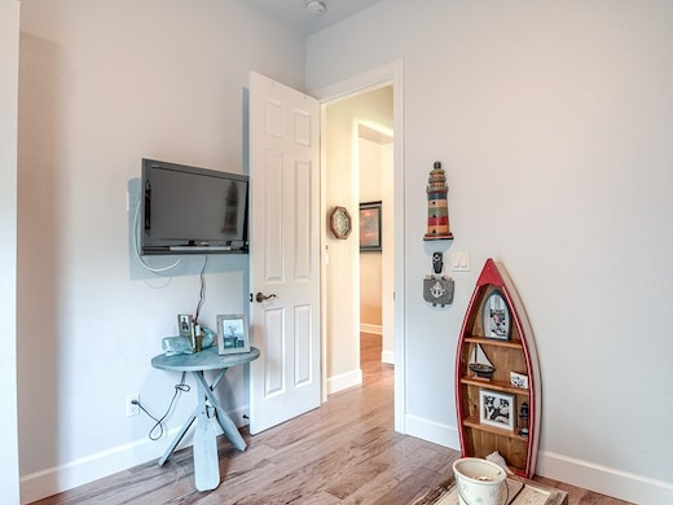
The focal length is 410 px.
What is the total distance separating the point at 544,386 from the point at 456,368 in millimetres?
451

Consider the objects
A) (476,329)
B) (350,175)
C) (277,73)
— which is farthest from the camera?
(350,175)

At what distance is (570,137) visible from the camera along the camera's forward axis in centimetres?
218

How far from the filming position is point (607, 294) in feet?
6.87

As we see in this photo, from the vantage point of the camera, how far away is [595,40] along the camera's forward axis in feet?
6.97

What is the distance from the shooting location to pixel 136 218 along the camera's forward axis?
2.23m

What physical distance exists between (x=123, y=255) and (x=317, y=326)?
5.01 ft

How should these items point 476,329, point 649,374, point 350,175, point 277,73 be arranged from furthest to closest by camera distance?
point 350,175 > point 277,73 > point 476,329 > point 649,374

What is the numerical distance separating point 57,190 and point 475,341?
2.33 m

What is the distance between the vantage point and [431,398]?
2646 mm

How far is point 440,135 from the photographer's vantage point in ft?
8.57

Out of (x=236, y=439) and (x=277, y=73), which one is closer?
(x=236, y=439)

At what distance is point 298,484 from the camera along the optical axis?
2.07 meters

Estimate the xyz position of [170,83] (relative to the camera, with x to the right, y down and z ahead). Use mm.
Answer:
(-1013, -1024, 2434)

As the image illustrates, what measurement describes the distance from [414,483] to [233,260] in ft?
5.68

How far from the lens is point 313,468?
7.40 ft

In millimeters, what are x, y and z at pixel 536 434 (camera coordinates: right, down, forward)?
(1022, 937, 2161)

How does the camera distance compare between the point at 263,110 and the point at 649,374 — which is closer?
the point at 649,374

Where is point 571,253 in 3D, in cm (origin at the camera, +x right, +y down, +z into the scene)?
(120, 0, 218)

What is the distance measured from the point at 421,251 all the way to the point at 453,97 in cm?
96

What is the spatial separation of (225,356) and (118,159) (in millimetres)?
1237

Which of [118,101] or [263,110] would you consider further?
[263,110]

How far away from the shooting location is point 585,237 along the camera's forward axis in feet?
7.03
